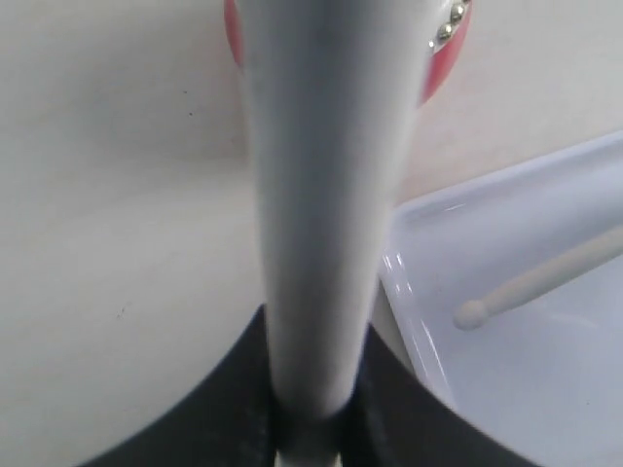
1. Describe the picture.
A blurry grey, rod-like part fills the middle of the view above a pale surface, partly hiding a red object with shiny silver beads, with a pale stick in a white tray on the right.
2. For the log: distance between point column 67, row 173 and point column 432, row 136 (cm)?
25.0
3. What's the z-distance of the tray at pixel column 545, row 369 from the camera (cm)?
30.1
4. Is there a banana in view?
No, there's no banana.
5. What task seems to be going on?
The task isn't clear, but it may involve handling the pale stick or the red object.
